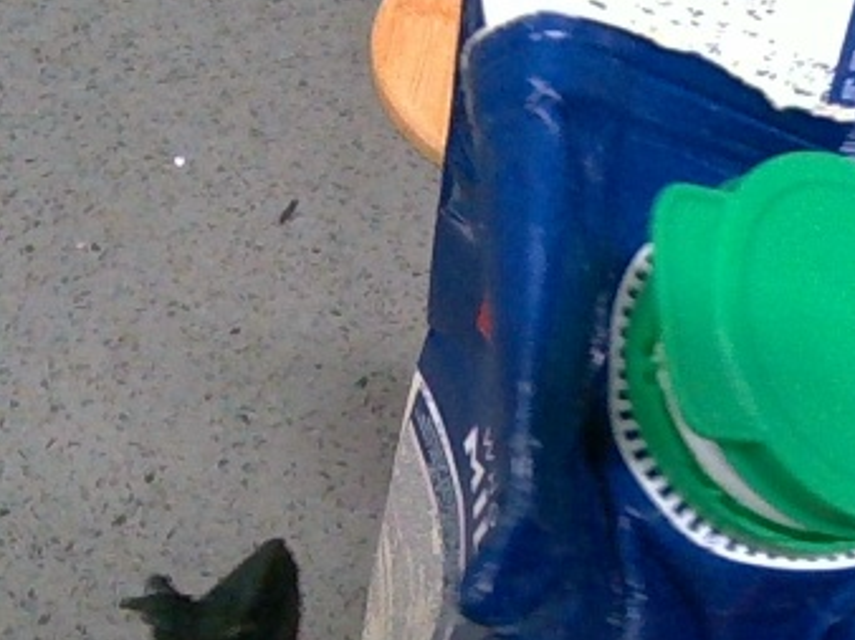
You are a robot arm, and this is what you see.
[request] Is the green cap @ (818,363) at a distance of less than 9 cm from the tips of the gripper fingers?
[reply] yes
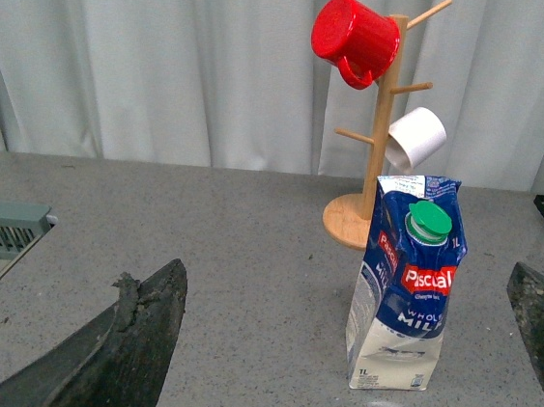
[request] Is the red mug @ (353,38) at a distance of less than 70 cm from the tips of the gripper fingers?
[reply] yes
